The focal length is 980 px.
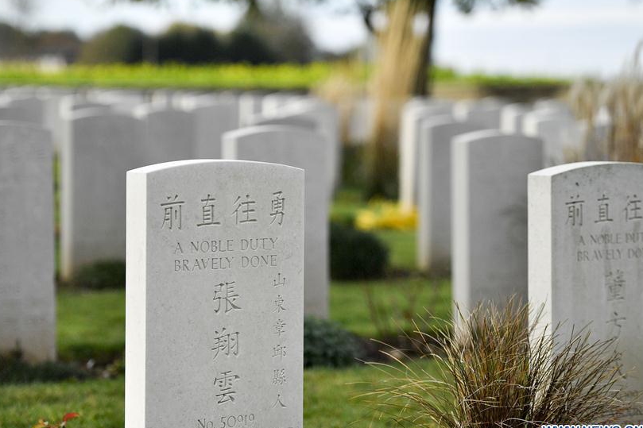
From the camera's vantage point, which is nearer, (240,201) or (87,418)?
(240,201)

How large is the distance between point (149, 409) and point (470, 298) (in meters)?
4.05

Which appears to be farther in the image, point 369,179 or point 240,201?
point 369,179

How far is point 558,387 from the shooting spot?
430cm

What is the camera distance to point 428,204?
10569 mm

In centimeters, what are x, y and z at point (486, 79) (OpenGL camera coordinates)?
(526, 427, -3128)

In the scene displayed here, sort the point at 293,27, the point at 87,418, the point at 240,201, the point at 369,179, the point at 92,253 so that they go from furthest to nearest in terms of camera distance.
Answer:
the point at 293,27
the point at 369,179
the point at 92,253
the point at 87,418
the point at 240,201

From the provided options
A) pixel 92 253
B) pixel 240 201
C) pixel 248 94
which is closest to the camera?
pixel 240 201

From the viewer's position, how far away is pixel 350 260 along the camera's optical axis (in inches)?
393

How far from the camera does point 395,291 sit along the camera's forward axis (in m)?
9.42

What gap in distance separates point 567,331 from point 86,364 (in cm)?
365

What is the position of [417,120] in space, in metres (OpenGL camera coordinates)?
(1.29, 1.26, -13.17)

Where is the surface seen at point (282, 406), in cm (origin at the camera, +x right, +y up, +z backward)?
(-17, -85, -430)

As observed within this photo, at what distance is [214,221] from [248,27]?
47087mm

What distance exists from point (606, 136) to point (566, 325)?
4.08m

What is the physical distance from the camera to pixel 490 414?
4244 mm

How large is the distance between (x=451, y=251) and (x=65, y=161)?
4.18 meters

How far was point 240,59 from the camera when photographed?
46020 millimetres

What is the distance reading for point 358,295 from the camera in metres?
9.29

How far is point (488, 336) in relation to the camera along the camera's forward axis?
4.31 m

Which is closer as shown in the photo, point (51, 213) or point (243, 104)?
point (51, 213)

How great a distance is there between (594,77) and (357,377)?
753 cm

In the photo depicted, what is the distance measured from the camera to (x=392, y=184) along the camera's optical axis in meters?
15.1
